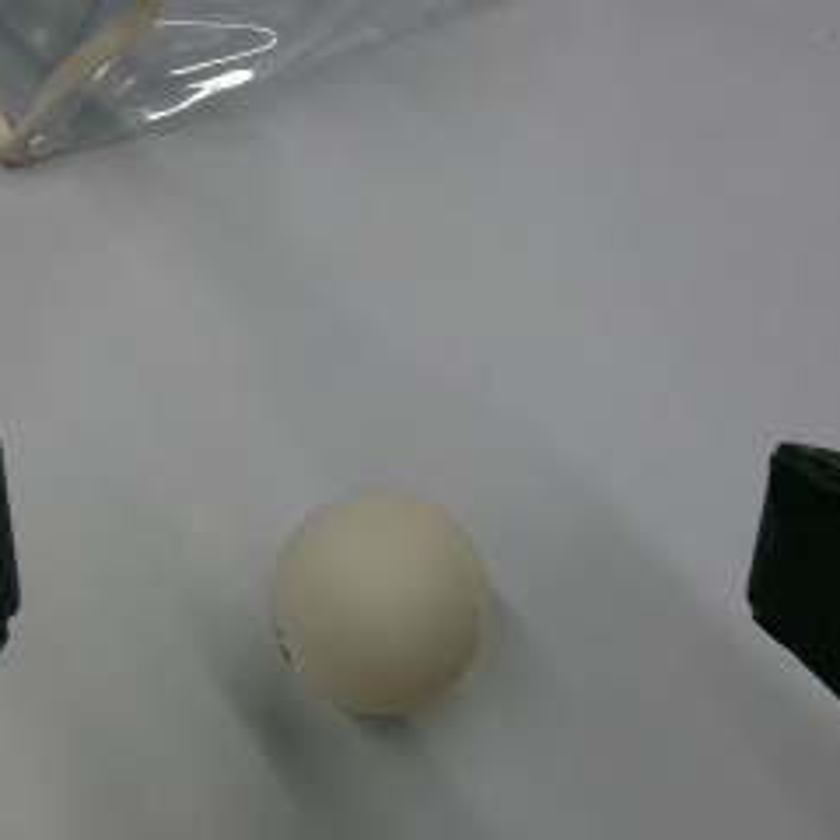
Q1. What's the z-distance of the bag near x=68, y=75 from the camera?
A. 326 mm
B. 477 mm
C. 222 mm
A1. C. 222 mm

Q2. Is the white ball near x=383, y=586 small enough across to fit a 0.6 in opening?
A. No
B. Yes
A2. A. No

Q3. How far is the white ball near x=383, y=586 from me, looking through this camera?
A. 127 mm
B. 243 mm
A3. A. 127 mm

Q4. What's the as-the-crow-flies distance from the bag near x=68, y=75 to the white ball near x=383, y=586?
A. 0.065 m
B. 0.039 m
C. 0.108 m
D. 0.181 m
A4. D. 0.181 m

